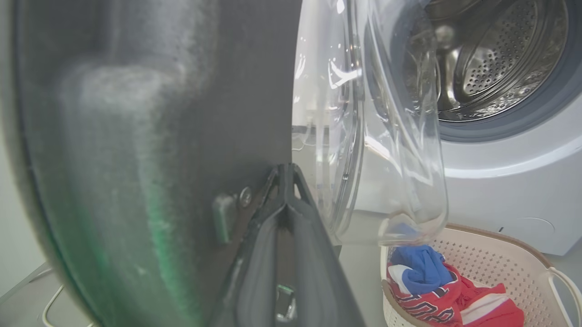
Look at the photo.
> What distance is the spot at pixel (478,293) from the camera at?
446 mm
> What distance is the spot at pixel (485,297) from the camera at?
429 mm
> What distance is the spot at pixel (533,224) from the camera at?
488 mm
